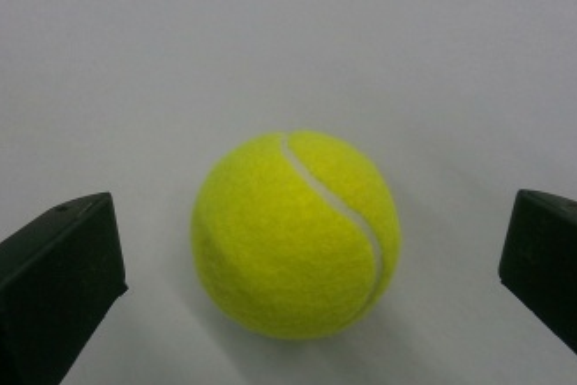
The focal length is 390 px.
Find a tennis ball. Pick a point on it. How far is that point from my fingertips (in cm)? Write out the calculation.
Where the fingertips would meet: at (313, 234), depth: about 11.2 cm
Tennis ball: at (295, 234), depth: about 9.7 cm
Forward = object depth - fingertip depth = 9.7 - 11.2 = -1.5 cm
Right of the fingertips: about -0.6 cm
Down from the fingertips: about -0.1 cm
Distance = sqrt(forward^2 + right^2 + down^2) = sqrt((-1.5)^2 + (-0.6)^2 + (-0.1)^2) = 1.6 cm
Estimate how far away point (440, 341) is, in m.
0.14
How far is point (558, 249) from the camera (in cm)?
7.4
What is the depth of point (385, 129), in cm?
18.4
